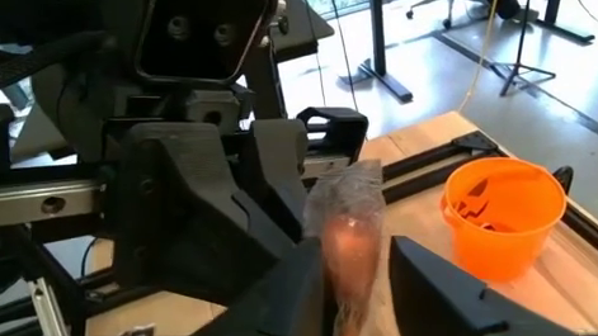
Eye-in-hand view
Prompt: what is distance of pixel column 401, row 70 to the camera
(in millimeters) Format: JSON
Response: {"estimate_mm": 2866}

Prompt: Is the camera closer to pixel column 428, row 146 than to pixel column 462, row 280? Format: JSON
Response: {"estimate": false}

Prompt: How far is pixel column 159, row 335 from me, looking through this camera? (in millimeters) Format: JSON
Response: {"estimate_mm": 584}

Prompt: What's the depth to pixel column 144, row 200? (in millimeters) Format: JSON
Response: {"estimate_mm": 130}

